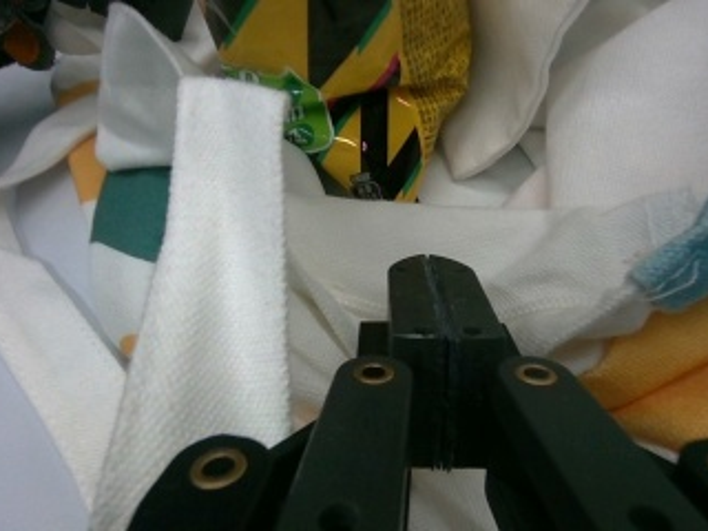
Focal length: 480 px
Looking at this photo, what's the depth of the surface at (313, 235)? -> 14.3 centimeters or so.
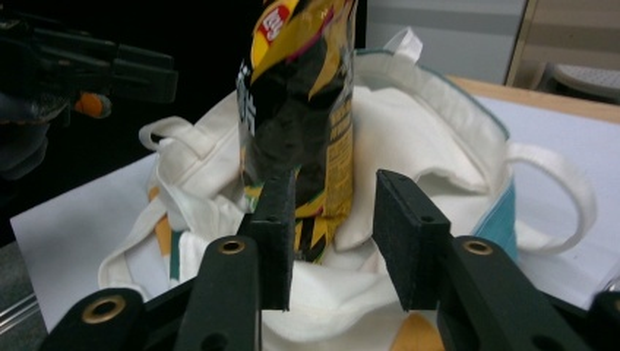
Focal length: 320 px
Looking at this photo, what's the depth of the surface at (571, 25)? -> 111.4 centimeters or so.
